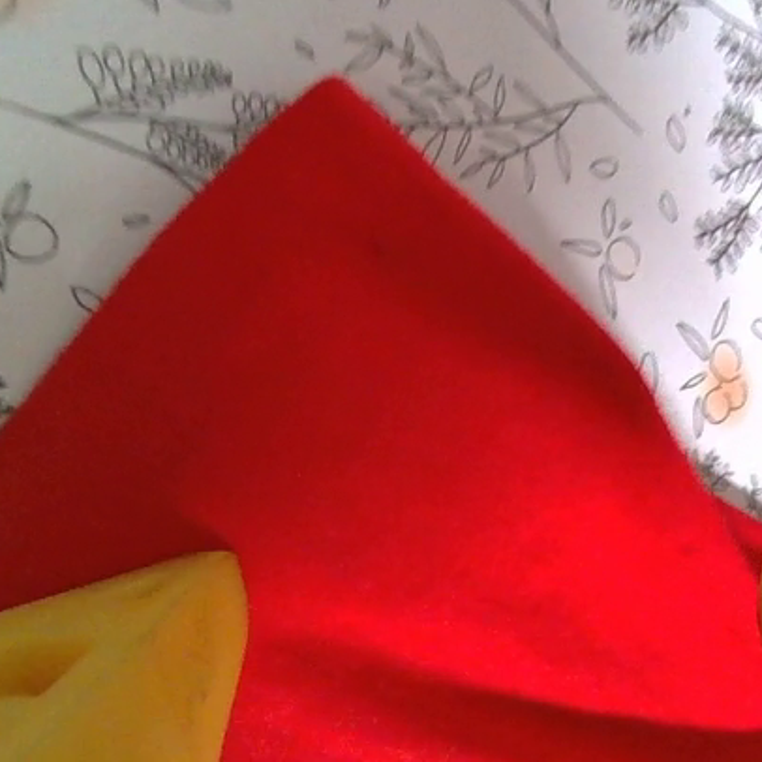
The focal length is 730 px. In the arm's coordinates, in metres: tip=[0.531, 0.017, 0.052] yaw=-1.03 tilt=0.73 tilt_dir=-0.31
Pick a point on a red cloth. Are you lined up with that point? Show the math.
Red cloth: pixel (335, 385)
Going straight down, the gripper lands at: (408, 531)
Error right in the image ≈ -0.013 m
Error up in the image ≈ 0.024 m
Image right, in the arm's axes = (cos(yaw), sin(yaw)) = (cos(-1.03), sin(-1.03)) = (0.515, -0.857)
Image up, in the arm's axes = (-sin(yaw), cos(yaw)) = (0.857, 0.515)
Move = error right × image right + error up × image up = -0.013 × (0.515, -0.857) + 0.024 × (0.857, 0.515) = (0.014, 0.024) m
New position = tip + move = (0.531, 0.017) + (0.014, 0.024) = (0.545, 0.041) m
Length of the move = √(0.014² + 0.024²) = 0.028 m
Lined up (within 0.02 m)? 0.028 ≥ 0.02, so no
